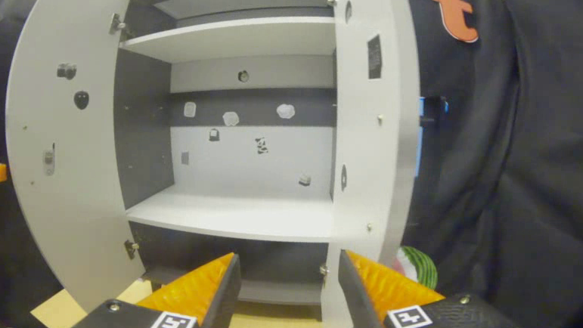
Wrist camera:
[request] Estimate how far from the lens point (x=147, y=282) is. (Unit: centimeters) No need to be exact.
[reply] Approx. 54 cm.
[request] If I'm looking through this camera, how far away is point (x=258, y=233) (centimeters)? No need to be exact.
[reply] Approx. 44 cm.
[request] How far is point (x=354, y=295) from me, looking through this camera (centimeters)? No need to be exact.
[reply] Approx. 10 cm.
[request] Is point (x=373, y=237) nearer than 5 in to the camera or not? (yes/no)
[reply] No.
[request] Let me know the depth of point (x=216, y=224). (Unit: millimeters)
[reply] Approx. 469 mm.
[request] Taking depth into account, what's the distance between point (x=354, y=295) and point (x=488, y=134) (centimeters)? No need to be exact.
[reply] Approx. 80 cm.
